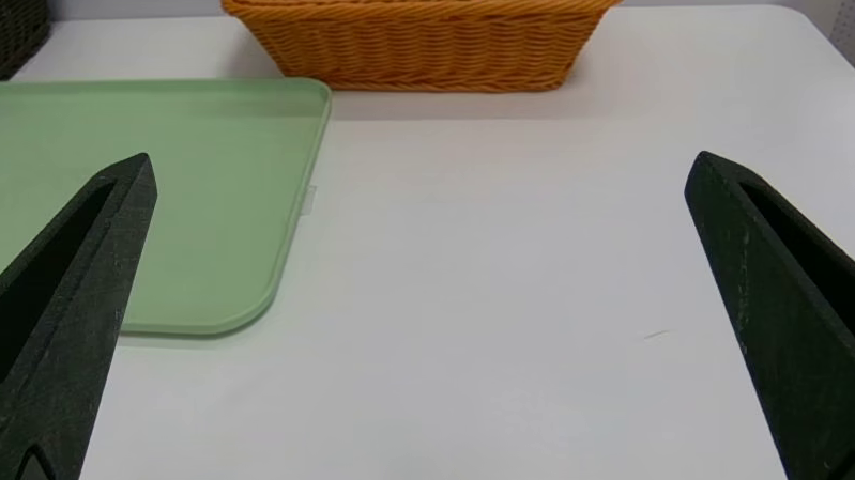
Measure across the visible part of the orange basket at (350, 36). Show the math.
True span: about 26.7 cm
Opposite edges: (226, 11), (618, 2)
Span in the image = sqrt((618 - 226)^2 + (11 - 2)^2) = 392 px
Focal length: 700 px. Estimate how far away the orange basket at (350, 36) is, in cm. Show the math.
Depth = focal length * true span / span in the image = 700 * 26.7 / 392 = 47.7 cm
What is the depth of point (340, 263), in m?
0.40
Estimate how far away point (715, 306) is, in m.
0.35
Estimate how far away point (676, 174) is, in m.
0.45
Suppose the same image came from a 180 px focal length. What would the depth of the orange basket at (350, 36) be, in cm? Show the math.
Depth = focal length * true span / span in the image = 180 * 26.7 / 392 = 12.3 cm
